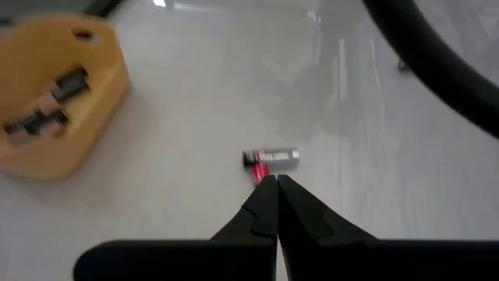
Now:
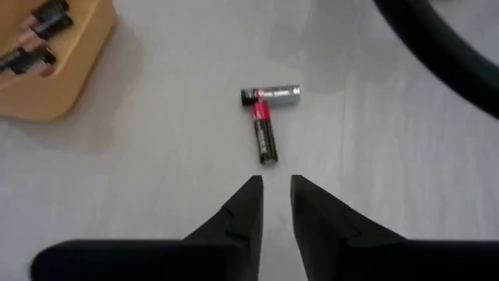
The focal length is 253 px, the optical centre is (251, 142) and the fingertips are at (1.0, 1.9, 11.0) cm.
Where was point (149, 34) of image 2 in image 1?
[158, 99]
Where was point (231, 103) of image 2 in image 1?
[233, 165]
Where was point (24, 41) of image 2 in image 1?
[43, 105]
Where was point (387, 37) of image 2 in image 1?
[375, 102]
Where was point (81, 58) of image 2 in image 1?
[93, 120]
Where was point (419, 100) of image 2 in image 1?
[411, 159]
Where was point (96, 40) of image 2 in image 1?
[108, 104]
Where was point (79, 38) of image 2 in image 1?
[95, 103]
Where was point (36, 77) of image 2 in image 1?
[50, 138]
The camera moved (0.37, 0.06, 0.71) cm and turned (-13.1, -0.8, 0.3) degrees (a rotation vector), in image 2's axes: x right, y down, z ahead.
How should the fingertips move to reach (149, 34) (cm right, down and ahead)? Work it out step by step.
Match in image 1: (158, 99)
Lens distortion: small
Corrected for the turn = (158, 99) rotated by (13.1, 0.8, -0.3) degrees = (155, 37)
Parallax in x = 155 - 149 = 6 px, too small to triangulate
Depth by eye ~ 24.4 cm
Right of the camera = (x - centre x) * depth / focal length = (149 - 251) * 24.4 / 253 = -9.8 cm
Down from the camera = (y - centre y) * depth / focal length = (34 - 142) * 24.4 / 253 = -10.4 cm
Offset = (right, down, depth) - fingertips = (-9.8, -10.4, 24.4) - (1.0, 1.9, 11.0) = (-10.8, -12.3, 13.4) cm
Is that point where the fingertips would close? no
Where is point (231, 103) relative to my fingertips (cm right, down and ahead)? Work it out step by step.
Match in image 1: (233, 165)
Lens distortion: small
Corrected for the turn = (233, 165) rotated by (13.1, 0.8, -0.3) degrees = (236, 107)
Parallax in x = 236 - 231 = 5 px, too small to triangulate
Depth by eye ~ 21.6 cm
Right of the camera = (x - centre x) * depth / focal length = (231 - 251) * 21.6 / 253 = -1.7 cm
Down from the camera = (y - centre y) * depth / focal length = (103 - 142) * 21.6 / 253 = -3.3 cm
Offset = (right, down, depth) - fingertips = (-1.7, -3.3, 21.6) - (1.0, 1.9, 11.0) = (-2.7, -5.2, 10.6) cm
Is that point where the fingertips would close? no
